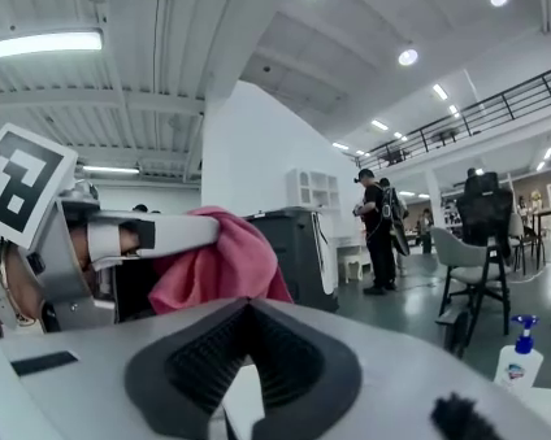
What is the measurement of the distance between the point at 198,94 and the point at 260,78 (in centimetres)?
442.3

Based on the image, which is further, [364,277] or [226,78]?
[364,277]

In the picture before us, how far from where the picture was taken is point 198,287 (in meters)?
0.150

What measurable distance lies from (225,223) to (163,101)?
2.557 meters

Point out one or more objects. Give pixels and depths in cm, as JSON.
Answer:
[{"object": "pink towel", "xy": [218, 256], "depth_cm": 16.7}]

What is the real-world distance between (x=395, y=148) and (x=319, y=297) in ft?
20.773

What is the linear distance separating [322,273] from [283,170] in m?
1.928

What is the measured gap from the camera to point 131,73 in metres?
1.429

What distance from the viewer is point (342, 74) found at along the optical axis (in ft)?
17.657

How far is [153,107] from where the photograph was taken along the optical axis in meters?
1.820

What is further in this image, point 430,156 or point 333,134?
point 333,134

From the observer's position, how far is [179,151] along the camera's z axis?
3.403m

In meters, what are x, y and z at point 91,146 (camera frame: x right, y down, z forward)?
(-3.400, -1.327, 2.549)

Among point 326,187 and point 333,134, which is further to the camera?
point 333,134

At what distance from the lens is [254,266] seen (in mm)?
162

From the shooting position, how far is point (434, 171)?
14.900 feet

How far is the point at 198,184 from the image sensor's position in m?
4.284

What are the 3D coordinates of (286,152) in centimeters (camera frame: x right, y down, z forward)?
(20.2, -115.1, 321.4)
